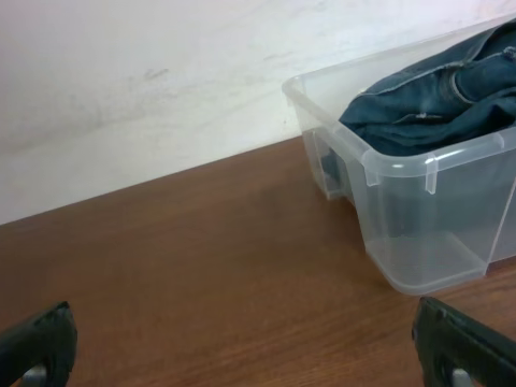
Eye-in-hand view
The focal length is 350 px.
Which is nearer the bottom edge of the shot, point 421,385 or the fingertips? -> point 421,385
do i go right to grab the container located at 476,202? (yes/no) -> yes
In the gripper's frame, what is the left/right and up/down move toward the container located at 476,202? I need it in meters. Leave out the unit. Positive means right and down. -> (0.159, 0.038)
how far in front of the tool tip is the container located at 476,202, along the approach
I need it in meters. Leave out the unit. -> 0.141
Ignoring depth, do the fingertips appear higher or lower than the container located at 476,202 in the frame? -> lower
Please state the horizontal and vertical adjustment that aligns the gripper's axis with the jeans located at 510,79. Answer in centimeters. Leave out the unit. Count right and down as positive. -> (16.6, -4.2)
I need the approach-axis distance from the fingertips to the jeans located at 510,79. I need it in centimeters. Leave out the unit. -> 15.7
